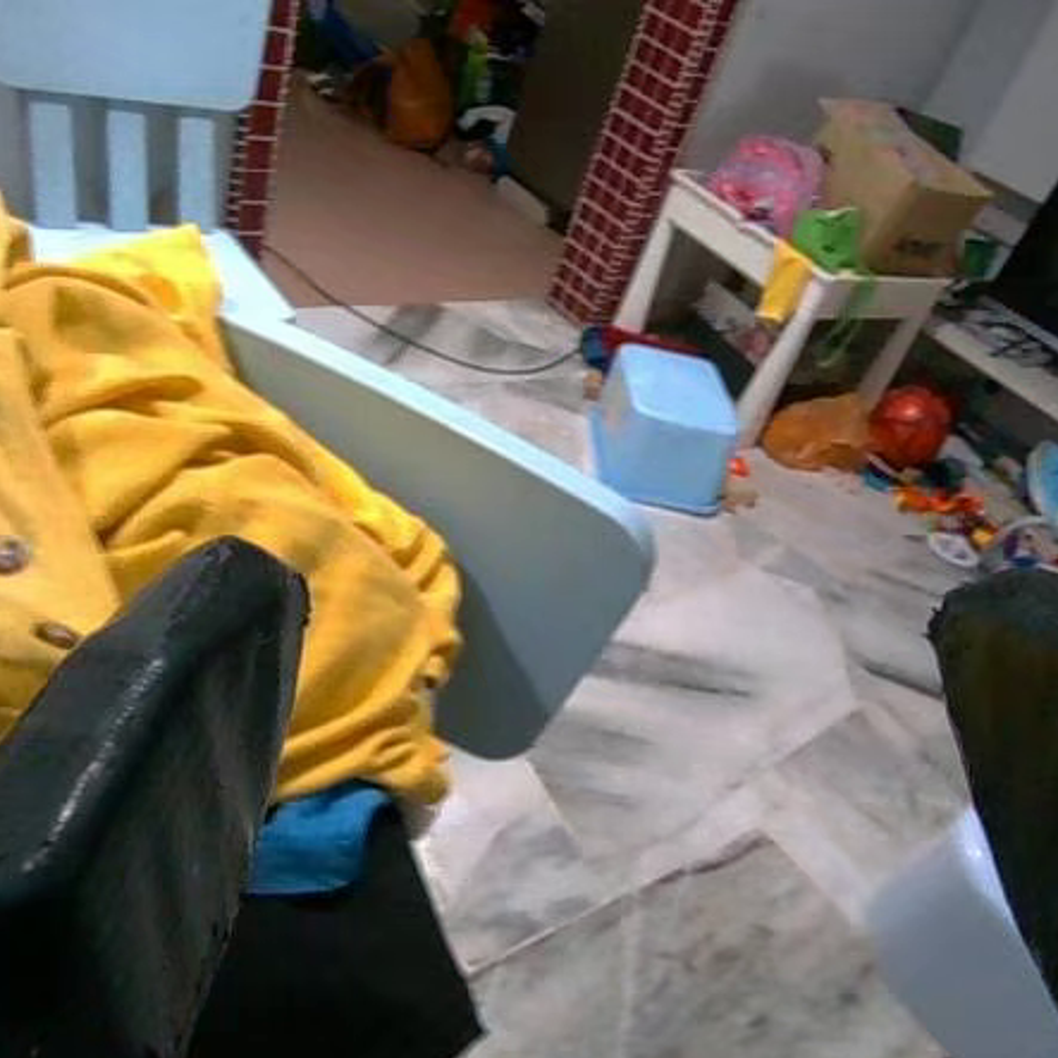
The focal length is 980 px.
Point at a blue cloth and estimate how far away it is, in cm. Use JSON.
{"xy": [314, 834], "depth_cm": 32.2}
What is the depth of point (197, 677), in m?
0.072
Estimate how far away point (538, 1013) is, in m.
0.953
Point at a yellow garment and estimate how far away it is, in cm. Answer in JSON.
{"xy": [111, 447], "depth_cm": 33.2}
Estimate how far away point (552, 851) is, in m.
1.099
